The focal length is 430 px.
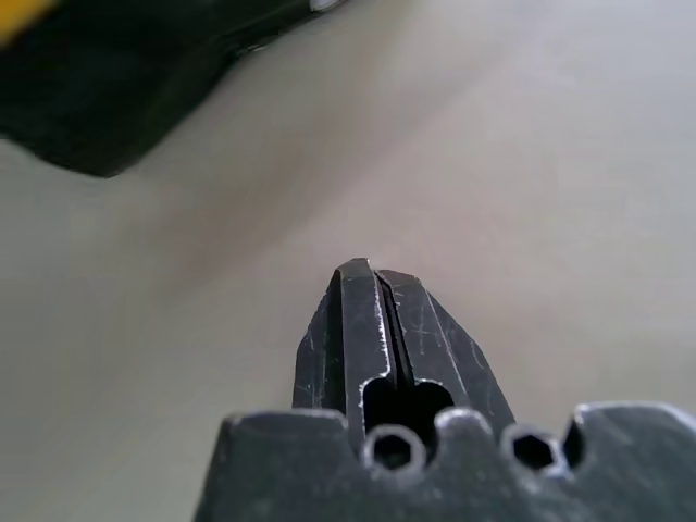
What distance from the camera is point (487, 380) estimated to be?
63 mm

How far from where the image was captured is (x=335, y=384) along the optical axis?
61 mm

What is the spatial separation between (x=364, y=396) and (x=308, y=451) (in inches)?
0.50

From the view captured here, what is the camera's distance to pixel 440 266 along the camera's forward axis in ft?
0.364

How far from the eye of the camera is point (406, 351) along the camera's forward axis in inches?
2.61

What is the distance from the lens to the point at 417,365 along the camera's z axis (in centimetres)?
6.4

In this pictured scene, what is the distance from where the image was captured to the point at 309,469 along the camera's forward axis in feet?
0.155

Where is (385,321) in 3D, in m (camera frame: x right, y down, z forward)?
(0.007, 0.010, 0.071)

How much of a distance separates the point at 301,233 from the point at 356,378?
0.206 ft

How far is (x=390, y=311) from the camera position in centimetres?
7.4

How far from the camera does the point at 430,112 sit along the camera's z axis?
125 millimetres

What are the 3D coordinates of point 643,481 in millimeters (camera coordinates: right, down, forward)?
(32, 24, 46)

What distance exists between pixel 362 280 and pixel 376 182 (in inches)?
1.97

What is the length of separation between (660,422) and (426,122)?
9.6cm

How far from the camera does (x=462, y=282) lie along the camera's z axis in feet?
0.358

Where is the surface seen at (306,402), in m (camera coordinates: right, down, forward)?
(-0.005, 0.020, 0.061)
